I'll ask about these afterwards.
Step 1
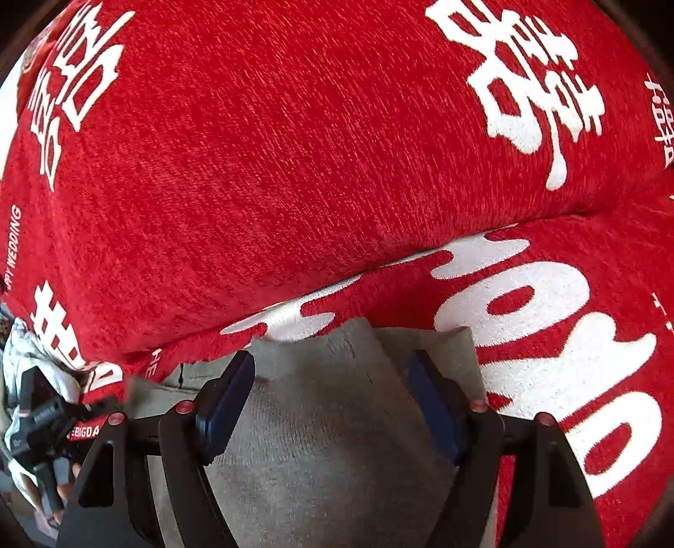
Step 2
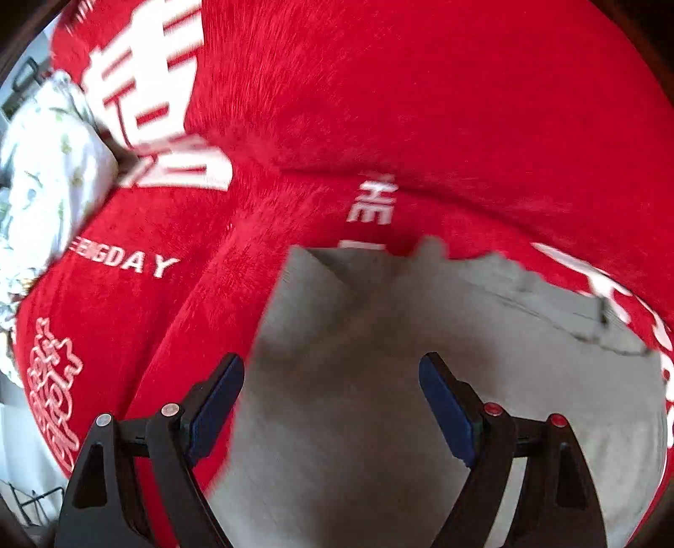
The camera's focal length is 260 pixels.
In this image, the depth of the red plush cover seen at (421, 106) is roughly 117mm.
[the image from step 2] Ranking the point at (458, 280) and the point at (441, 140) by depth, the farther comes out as the point at (458, 280).
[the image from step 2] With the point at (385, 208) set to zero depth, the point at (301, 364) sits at -89mm.
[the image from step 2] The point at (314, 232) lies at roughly 211mm from the camera.
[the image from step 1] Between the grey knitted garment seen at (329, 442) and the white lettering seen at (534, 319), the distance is 161mm.
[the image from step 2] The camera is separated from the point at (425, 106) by 116mm.
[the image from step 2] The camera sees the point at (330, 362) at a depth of 128mm.
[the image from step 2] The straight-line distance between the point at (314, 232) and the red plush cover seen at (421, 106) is 130mm.
